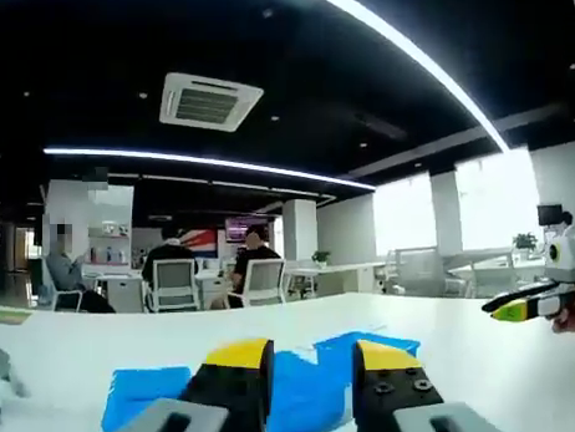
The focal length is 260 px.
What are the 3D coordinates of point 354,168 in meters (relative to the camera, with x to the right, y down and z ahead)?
(1.240, -0.890, 4.764)

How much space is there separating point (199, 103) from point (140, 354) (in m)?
2.443

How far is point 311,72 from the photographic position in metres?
2.289

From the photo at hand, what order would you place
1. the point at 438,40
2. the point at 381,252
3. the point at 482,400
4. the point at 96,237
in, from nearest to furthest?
the point at 482,400, the point at 438,40, the point at 96,237, the point at 381,252

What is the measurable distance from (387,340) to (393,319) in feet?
1.159

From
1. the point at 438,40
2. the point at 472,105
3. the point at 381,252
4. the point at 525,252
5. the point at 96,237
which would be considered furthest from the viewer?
the point at 381,252

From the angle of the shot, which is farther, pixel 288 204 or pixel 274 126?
pixel 288 204

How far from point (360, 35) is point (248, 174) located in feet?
10.995

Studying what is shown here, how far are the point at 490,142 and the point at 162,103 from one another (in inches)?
181.05

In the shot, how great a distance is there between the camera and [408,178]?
4.610 m

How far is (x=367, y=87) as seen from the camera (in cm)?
250.7

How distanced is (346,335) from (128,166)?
4.657 m

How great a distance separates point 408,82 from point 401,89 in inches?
5.31

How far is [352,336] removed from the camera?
49.4 centimetres

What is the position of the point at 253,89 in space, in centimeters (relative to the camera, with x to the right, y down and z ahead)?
(-33.2, -118.0, 223.3)

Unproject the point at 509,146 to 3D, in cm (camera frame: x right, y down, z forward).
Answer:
(359.0, -118.2, 303.2)

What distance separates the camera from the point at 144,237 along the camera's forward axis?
4.508m

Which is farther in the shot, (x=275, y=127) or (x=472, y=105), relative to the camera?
(x=275, y=127)

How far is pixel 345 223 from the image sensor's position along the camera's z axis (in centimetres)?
515.6

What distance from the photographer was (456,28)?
145.9 centimetres

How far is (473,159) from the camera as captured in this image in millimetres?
3639

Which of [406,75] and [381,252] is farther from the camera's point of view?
[381,252]

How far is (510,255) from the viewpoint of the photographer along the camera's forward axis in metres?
1.393
